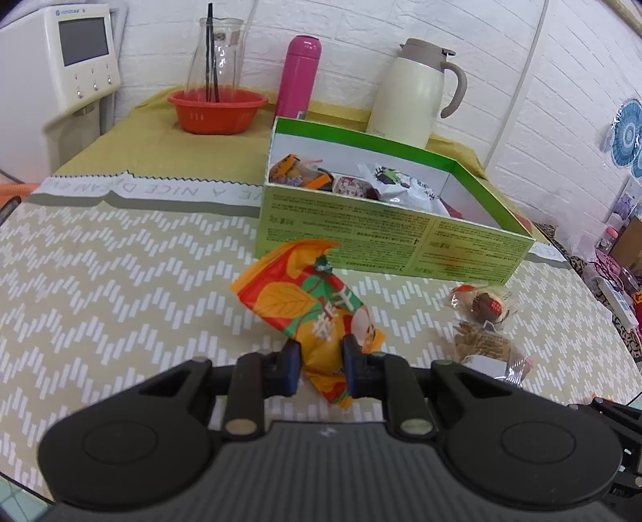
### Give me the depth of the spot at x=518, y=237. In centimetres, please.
26.0 centimetres

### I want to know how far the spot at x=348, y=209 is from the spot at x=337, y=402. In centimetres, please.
13.5 centimetres

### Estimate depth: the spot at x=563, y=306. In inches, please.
12.6 inches

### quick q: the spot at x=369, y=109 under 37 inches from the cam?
Yes

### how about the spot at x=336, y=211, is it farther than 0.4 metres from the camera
No

